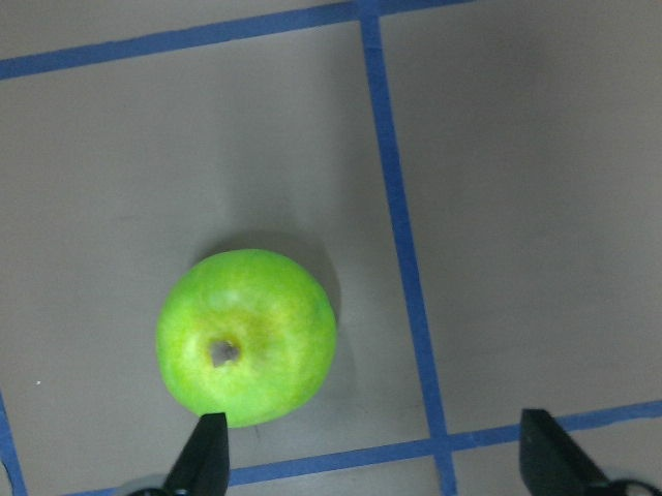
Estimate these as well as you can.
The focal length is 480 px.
Input: What's the z-distance of the point at (213, 376) from the camera? [cm]
Output: 19.4 cm
Input: What's the extra depth of the point at (327, 455) beyond the point at (321, 301)? [cm]
Output: 5.3 cm
Input: Q: distance between the point at (213, 376) and the point at (500, 45)? [cm]
Output: 21.2 cm
Input: How far is the point at (65, 251) away from the point at (327, 455)? [cm]
Output: 18.1 cm
Input: How long would a straight line from the point at (527, 306) to the point at (321, 301) be? [cm]
Output: 11.9 cm
Input: Need depth of the point at (500, 45) from the camera. [cm]
Output: 24.6 cm
Input: What's the distance to the point at (65, 251) from the camera position? [cm]
Output: 25.6 cm
Input: Give me the depth of the point at (116, 461). [cm]
Output: 26.9 cm
